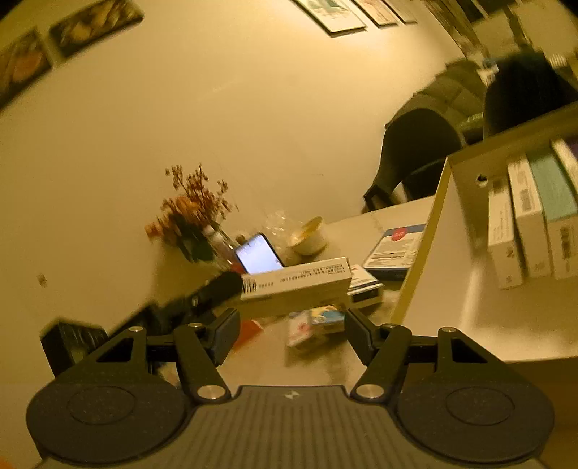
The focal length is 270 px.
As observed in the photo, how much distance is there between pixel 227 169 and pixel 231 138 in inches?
5.04

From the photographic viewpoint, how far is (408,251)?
0.39 metres

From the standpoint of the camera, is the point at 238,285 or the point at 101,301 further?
the point at 101,301

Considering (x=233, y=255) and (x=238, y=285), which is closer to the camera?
(x=238, y=285)

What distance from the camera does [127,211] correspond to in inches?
28.99

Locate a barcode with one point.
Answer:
(249, 284)

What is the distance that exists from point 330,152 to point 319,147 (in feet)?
0.18

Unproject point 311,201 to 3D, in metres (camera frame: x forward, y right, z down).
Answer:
(1.070, 0.078, -0.196)

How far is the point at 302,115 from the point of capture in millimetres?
1086

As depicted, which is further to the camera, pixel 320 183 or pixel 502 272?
pixel 320 183

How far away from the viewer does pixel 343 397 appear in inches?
2.12

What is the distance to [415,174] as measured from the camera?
3.959 ft

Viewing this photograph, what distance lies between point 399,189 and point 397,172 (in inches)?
4.52

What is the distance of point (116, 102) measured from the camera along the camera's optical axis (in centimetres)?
71.3

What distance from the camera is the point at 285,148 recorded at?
3.372ft

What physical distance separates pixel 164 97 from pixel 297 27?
0.91 meters

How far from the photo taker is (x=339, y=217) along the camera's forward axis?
1127 mm

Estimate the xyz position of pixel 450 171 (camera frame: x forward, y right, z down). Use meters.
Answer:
(0.303, 0.210, -0.105)

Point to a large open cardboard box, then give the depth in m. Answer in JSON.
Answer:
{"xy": [470, 288], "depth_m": 0.269}
